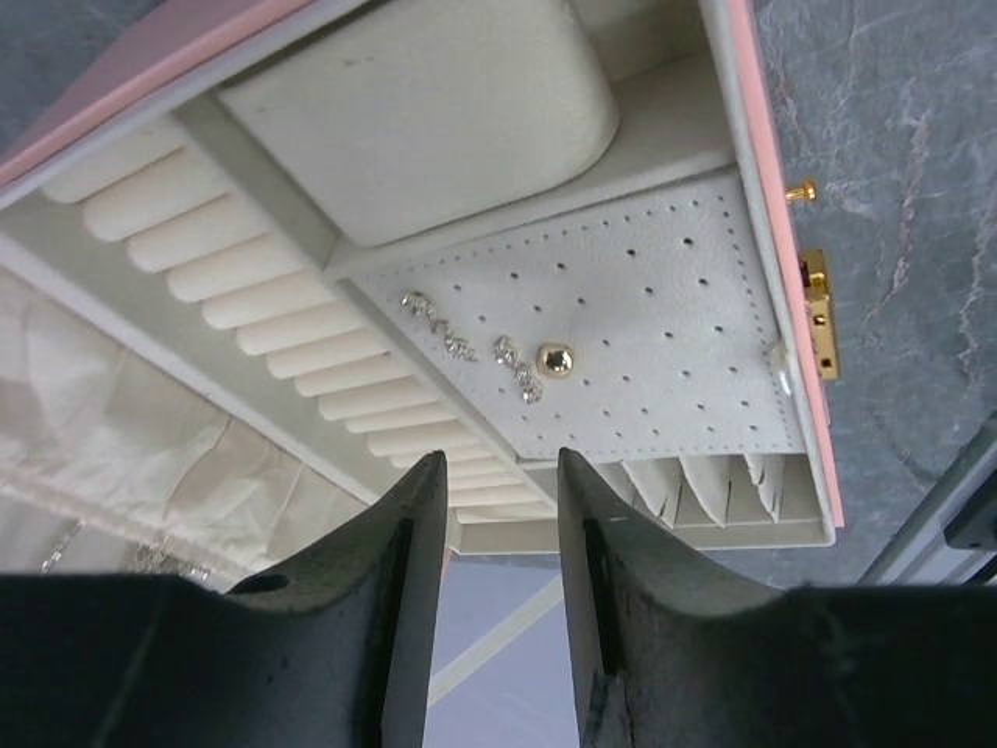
TCP to the tiny gold stud seen at column 804, row 190 along tool axis - 0.068 m.
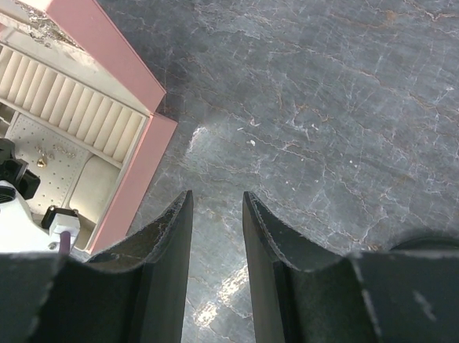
TCP to the box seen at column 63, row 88 along tool axis - 0.211 m.
